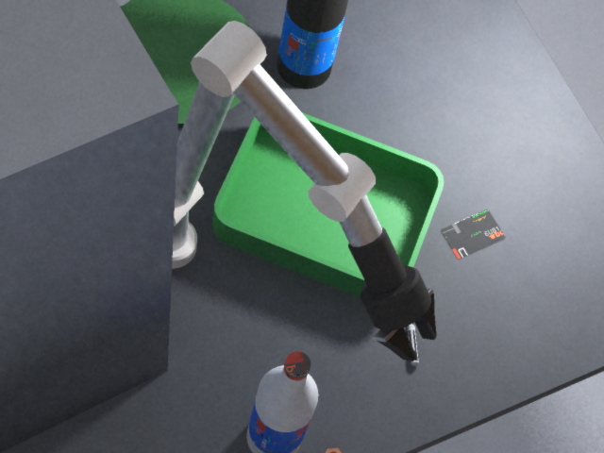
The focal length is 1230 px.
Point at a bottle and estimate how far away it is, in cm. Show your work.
Position in the image: (283, 407)
Endpoints: (255, 397), (313, 411)
Apparent size = √((313 − 255)² + (411 − 397)²) = 60 px
True size ≈ 7.3 cm
Distance = focal length × true size ÷ apparent size = 1230 × 7.3 ÷ 60 = 149.7 cm
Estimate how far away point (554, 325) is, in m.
1.816
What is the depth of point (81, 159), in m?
1.074
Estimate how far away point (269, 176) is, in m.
1.866
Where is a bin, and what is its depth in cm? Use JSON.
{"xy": [295, 230], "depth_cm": 183.2}
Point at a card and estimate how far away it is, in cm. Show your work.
Position in the image: (473, 234)
Endpoints: (466, 218), (480, 249)
Apparent size = √((480 − 466)² + (249 − 218)²) = 34 px
True size ≈ 5.3 cm
Distance = focal length × true size ÷ apparent size = 1230 × 5.3 ÷ 34 = 191.7 cm
